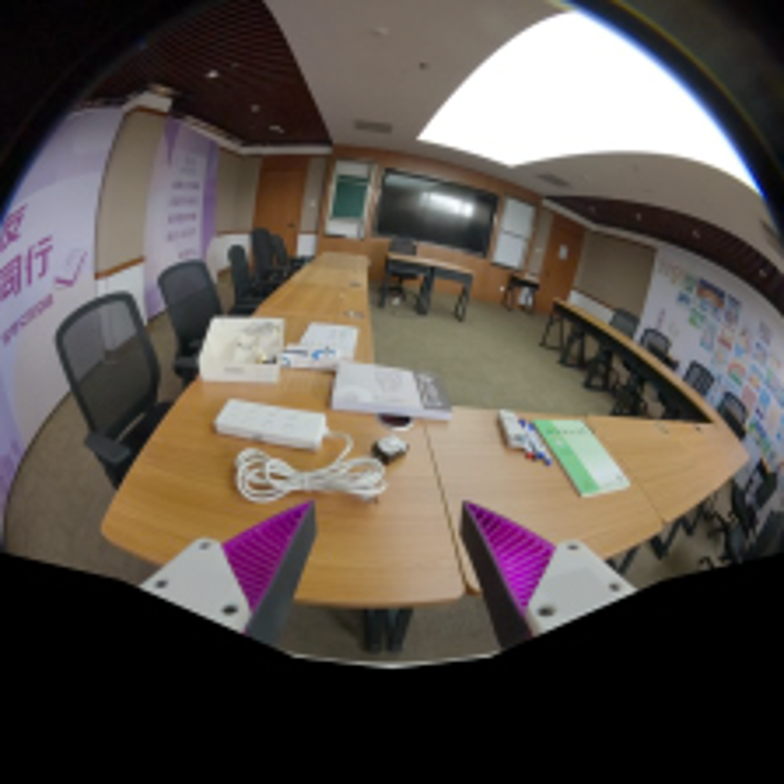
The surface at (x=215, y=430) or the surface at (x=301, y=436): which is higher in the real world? The surface at (x=301, y=436).
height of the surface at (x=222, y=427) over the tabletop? 17 millimetres.
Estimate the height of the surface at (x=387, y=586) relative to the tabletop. 0 millimetres.
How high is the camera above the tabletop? 400 millimetres.
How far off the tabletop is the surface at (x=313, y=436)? 25 millimetres.
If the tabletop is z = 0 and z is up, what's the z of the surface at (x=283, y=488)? 20 millimetres.
